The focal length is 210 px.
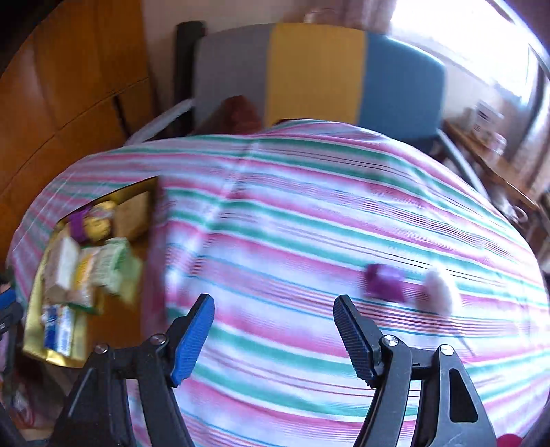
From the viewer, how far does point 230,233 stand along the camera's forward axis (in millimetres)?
284

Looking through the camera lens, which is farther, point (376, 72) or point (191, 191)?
point (376, 72)

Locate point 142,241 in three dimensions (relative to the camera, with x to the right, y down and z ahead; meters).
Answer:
(-0.199, 0.001, 0.278)

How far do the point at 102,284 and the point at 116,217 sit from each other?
0.121 metres

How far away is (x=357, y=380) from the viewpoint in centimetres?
17.3

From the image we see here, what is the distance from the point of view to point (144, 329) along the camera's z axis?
197 mm

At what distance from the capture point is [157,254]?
225 mm

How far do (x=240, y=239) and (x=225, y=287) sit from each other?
0.232 feet

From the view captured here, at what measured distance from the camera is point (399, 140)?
706mm

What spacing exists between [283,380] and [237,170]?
1.127 ft

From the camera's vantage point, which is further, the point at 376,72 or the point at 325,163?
the point at 376,72

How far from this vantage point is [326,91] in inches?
26.37

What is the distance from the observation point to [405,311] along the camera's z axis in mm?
218

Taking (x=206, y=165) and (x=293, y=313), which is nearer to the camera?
(x=293, y=313)

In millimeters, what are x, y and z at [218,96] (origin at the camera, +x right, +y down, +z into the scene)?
(-256, -665, 788)

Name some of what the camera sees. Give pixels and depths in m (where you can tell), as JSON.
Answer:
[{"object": "purple packet", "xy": [383, 283], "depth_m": 0.206}, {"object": "tray", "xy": [51, 354]}]

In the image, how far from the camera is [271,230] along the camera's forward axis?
0.948 feet

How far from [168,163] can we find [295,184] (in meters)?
0.290
